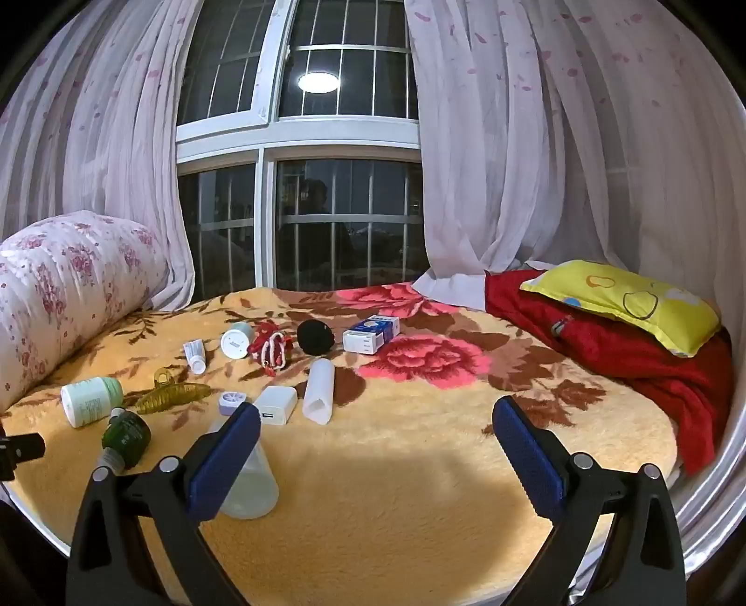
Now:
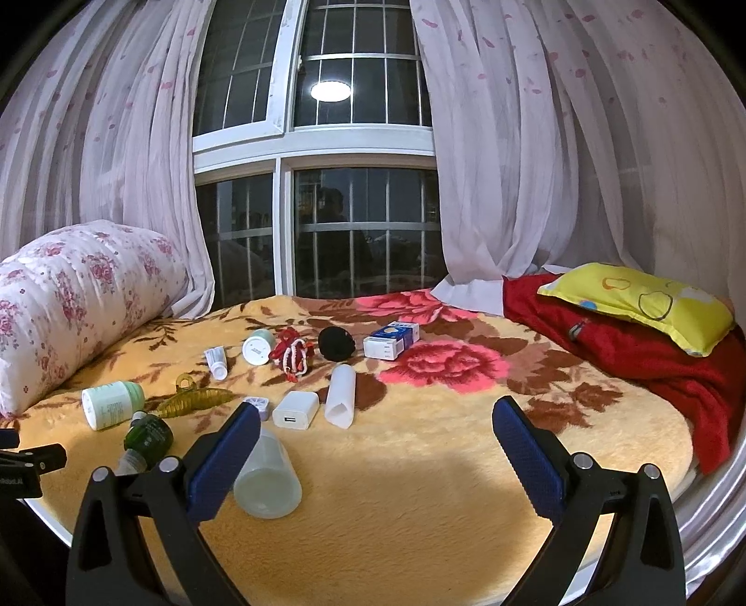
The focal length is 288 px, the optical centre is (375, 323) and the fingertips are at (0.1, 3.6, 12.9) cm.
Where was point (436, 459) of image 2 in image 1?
[415, 457]
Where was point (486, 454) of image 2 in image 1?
[467, 452]
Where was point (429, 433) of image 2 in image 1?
[408, 430]
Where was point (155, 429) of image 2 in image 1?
[132, 426]
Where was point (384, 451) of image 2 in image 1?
[363, 448]
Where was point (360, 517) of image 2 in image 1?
[339, 517]
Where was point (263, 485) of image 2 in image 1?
[240, 484]
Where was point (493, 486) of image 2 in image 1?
[475, 485]
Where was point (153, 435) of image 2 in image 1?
[130, 433]
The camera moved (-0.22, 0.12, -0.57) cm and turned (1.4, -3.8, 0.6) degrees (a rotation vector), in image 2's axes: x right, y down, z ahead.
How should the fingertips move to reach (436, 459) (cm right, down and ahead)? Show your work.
Same point in image 1: (415, 457)
Lens distortion: small
Without the rotation = (415, 457) rotated by (-1.4, 3.8, -0.6) degrees = (437, 467)
Disparity in y = 467 - 459 = 8 px, too small to triangulate
Estimated depth ≈ 20.1 cm
Right of the camera ≈ 4.7 cm
Down from the camera ≈ 10.5 cm
Offset = (right, down, depth) - fingertips = (4.7, 10.5, 20.1) - (0.1, 3.6, 12.9) = (4.6, 6.9, 7.2) cm
Between the fingers? no
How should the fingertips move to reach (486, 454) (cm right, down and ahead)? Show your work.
Same point in image 1: (467, 452)
Lens distortion: too large to triangulate
Estimated depth ≈ 19.6 cm
Right of the camera ≈ 8.6 cm
Down from the camera ≈ 10.2 cm
Offset = (right, down, depth) - fingertips = (8.6, 10.2, 19.6) - (0.1, 3.6, 12.9) = (8.5, 6.6, 6.7) cm
Between the fingers? no
